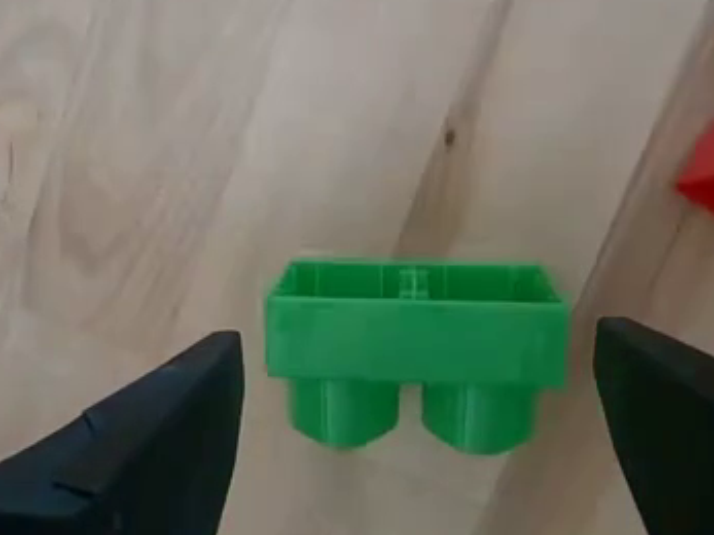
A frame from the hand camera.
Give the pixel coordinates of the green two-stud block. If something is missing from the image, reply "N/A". [418, 328]
